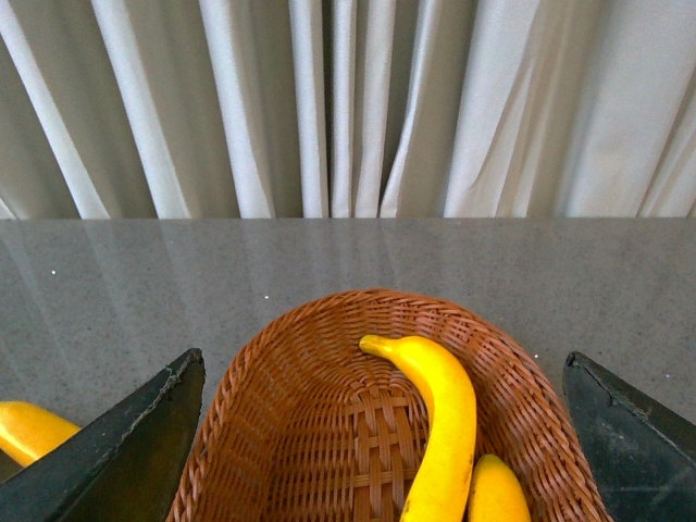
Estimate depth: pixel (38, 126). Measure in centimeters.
60.8

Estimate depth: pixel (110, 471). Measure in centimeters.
6.6

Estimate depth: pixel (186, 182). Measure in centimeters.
61.1

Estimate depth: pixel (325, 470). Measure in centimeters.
28.6

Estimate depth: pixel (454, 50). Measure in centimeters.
51.8

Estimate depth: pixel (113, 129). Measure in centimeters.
61.3

